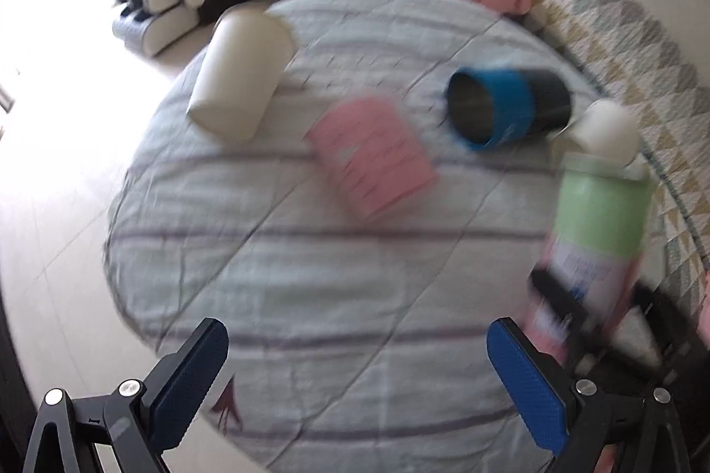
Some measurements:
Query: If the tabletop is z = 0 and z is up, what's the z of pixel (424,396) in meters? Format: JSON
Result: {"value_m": 0.000}
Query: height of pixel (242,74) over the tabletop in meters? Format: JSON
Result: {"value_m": 0.047}
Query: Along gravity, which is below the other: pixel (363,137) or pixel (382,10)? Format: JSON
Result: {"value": "pixel (382,10)"}
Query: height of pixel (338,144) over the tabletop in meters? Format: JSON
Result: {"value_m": 0.044}
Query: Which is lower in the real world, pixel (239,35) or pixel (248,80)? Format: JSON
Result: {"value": "pixel (248,80)"}
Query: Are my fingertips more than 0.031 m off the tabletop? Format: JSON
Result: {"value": true}
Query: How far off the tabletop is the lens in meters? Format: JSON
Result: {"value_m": 0.192}
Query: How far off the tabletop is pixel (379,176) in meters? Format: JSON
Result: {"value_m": 0.046}
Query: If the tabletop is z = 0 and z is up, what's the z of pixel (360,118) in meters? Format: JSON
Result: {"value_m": 0.054}
